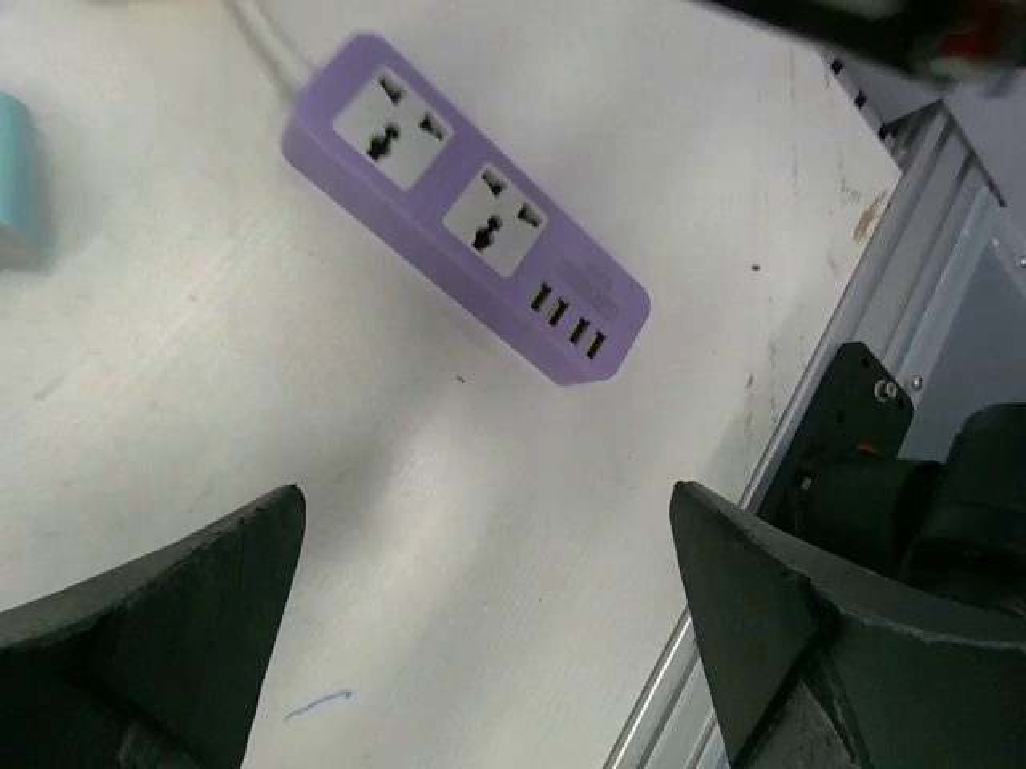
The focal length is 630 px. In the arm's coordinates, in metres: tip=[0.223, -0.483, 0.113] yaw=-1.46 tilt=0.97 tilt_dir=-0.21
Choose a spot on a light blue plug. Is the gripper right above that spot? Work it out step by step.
Light blue plug: pixel (20, 236)
Spot straight below the gripper: (379, 465)
Gap right in the image ≈ -0.111 m
Gap up in the image ≈ 0.069 m
Image right, in the arm's axes = (cos(yaw), sin(yaw)) = (cos(-1.46), sin(-1.46)) = (0.111, -0.994)
Image up, in the arm's axes = (-sin(yaw), cos(yaw)) = (0.994, 0.111)
Move = gap right · image right + gap up · image up = -0.111 · (0.111, -0.994) + 0.069 · (0.994, 0.111) = (0.056, 0.118) m
Target = tip + move = (0.223, -0.483) + (0.056, 0.118) = (0.279, -0.365) m
Length of the move = √(0.056² + 0.118²) = 0.131 m
Lined up (within 0.02 m)? 0.131 ≥ 0.02, so no
